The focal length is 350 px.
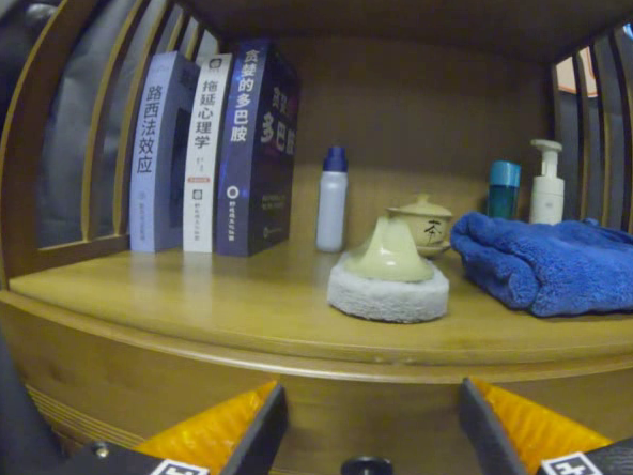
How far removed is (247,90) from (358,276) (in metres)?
0.26

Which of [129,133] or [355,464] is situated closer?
[355,464]

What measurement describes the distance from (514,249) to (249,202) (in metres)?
0.25

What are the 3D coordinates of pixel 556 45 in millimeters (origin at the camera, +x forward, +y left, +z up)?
(347, -332, 338)

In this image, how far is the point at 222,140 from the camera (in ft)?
1.13

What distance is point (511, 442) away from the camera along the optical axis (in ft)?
0.26

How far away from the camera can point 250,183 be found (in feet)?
1.15

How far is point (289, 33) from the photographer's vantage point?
468mm

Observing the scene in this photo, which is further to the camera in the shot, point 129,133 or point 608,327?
point 129,133

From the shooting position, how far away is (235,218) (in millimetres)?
353

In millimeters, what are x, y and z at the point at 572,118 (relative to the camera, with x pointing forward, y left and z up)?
(410, -388, 226)

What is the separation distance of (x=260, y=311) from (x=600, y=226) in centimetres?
37.2

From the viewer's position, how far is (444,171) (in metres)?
0.47

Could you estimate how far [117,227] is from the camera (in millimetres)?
329

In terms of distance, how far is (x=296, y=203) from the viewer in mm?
508

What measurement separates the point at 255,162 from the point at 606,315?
0.35 m

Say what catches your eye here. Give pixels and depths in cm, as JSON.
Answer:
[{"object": "blue cap", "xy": [336, 159], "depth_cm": 40.3}, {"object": "small pot", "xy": [426, 225], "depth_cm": 37.6}, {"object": "teal bottle", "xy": [502, 188], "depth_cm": 38.5}, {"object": "folded blue towel", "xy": [570, 264], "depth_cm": 17.5}, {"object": "pump bottle", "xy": [547, 182], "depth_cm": 37.5}, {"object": "dark round knob", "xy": [367, 471], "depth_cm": 13.0}]

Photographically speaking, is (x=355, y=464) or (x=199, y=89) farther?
(x=199, y=89)
